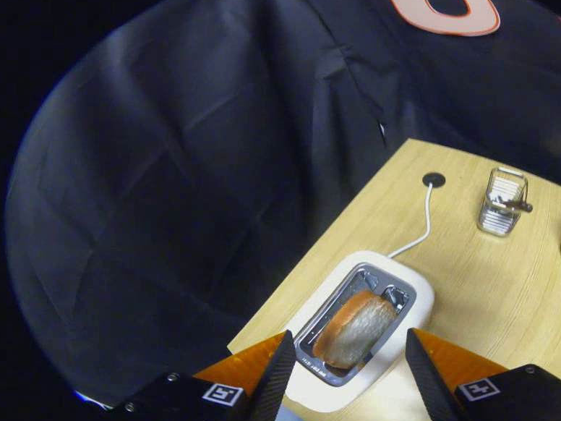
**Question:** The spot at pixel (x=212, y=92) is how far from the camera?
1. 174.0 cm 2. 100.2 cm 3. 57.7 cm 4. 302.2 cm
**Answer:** 3. 57.7 cm

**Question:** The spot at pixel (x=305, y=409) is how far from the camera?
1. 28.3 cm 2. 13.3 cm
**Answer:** 1. 28.3 cm

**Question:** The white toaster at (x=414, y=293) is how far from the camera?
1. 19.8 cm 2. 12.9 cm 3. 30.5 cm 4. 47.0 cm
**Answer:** 1. 19.8 cm

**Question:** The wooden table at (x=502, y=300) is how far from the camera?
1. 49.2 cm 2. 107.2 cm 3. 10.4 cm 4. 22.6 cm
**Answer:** 4. 22.6 cm

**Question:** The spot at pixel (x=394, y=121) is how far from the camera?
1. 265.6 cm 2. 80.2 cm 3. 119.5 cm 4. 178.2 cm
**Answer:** 2. 80.2 cm

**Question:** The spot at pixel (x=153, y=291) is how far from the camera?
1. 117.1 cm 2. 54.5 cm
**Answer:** 2. 54.5 cm

